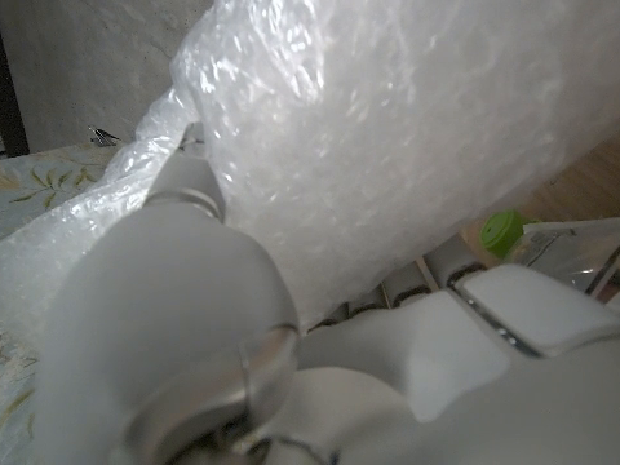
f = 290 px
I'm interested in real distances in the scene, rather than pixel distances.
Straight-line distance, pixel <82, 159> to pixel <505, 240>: 93.8 cm.
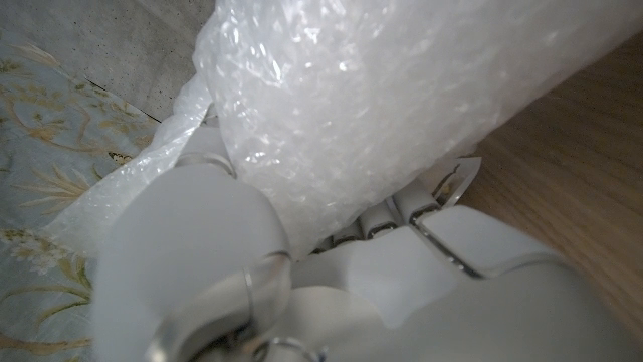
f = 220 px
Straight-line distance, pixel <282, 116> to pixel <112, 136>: 71.7 cm.
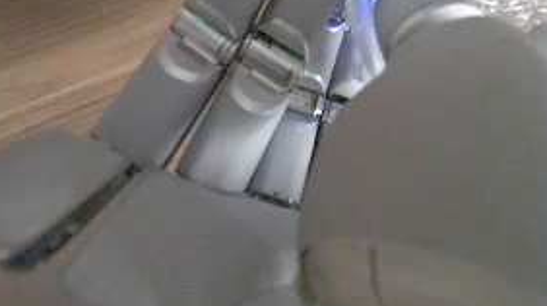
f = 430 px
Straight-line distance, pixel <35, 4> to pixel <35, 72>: 4.9 cm.
